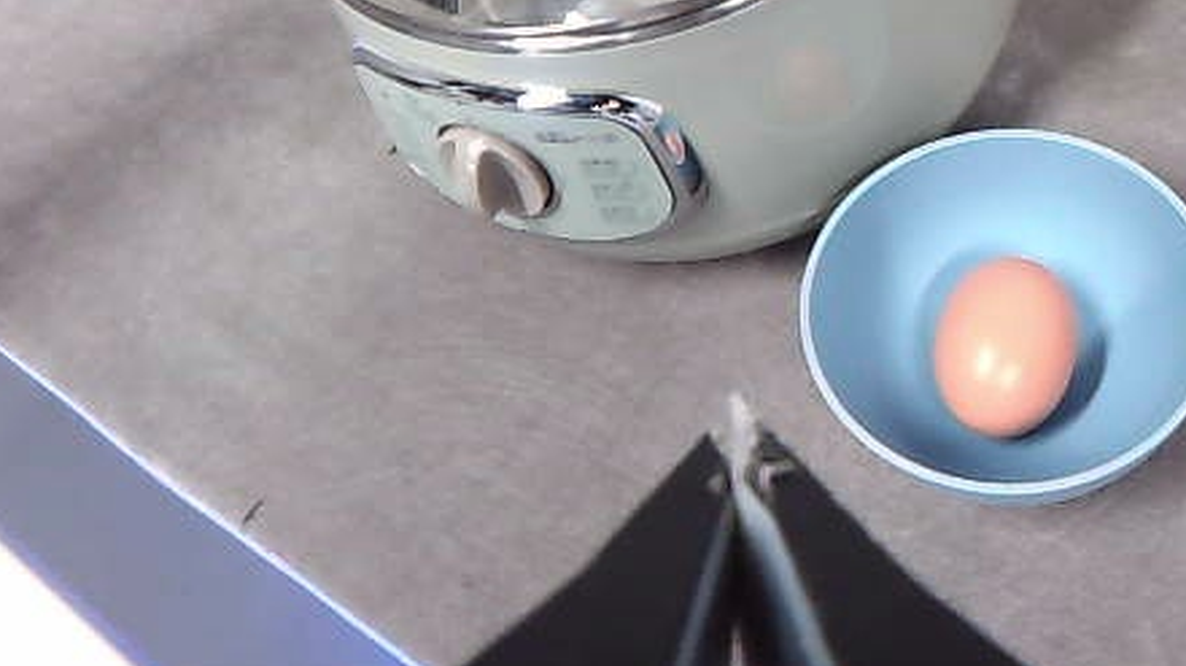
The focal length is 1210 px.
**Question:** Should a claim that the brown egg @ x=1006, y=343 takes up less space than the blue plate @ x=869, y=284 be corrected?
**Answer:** no

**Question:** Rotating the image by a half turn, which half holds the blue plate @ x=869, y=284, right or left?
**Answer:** left

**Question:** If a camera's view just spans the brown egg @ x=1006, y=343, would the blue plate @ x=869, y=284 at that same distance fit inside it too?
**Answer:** no

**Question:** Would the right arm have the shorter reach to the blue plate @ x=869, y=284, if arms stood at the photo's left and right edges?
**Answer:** yes

